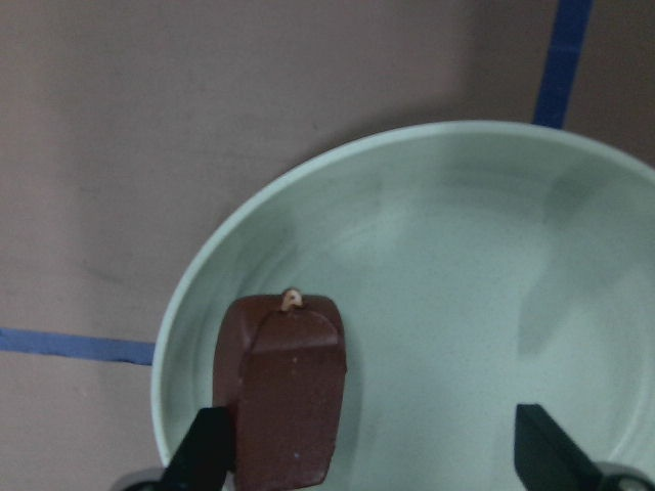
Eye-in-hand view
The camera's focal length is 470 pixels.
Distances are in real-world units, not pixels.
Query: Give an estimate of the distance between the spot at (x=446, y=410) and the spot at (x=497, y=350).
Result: 3.1 cm
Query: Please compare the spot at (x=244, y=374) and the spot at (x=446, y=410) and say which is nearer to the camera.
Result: the spot at (x=244, y=374)
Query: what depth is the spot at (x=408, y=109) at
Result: 14.9 cm
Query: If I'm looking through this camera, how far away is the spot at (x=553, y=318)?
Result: 16.6 cm
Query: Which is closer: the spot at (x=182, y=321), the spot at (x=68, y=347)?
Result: the spot at (x=182, y=321)
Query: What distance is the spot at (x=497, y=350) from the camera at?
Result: 17.1 cm
